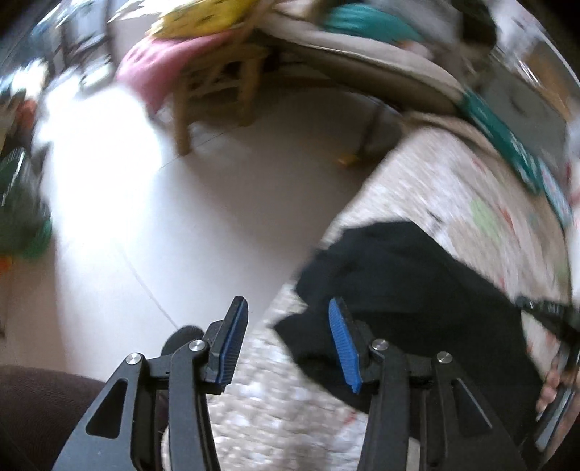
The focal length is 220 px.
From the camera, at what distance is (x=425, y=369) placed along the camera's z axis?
0.198 feet

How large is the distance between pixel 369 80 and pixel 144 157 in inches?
26.72

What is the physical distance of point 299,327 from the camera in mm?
152

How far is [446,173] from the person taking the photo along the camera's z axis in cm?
26.8

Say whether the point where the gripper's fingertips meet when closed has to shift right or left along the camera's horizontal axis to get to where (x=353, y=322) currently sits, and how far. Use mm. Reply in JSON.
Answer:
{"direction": "right", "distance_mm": 28}

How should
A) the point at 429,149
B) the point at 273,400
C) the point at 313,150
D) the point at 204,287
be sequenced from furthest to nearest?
the point at 313,150
the point at 204,287
the point at 429,149
the point at 273,400

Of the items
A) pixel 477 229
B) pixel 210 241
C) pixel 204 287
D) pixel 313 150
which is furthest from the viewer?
pixel 313 150

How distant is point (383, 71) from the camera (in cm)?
33.9

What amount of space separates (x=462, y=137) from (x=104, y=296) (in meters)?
0.908

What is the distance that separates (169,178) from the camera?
0.554 metres

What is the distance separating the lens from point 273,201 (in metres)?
0.592

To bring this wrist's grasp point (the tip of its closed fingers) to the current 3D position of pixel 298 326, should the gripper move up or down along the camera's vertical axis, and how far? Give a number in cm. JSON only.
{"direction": "down", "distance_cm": 2.5}

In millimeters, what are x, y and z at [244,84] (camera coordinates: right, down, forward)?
(-139, -496, 556)

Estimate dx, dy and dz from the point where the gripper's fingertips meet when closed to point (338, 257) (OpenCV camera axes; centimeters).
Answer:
(3.9, -2.4, 4.3)

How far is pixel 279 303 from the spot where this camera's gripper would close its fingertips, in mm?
69

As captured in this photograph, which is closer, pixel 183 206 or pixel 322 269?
pixel 322 269

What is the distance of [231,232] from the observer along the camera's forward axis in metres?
0.527

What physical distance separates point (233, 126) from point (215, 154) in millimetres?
160

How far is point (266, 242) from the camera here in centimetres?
53.5

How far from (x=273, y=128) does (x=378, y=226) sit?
2.281 ft

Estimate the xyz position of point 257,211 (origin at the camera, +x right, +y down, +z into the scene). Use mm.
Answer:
(-80, -84, 568)

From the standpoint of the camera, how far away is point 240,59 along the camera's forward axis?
448mm

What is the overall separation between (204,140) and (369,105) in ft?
3.084

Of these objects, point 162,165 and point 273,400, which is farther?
point 162,165

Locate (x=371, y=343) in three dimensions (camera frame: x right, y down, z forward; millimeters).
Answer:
(31, 38, 74)

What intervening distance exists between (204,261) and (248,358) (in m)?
0.361

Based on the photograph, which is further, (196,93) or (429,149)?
(196,93)
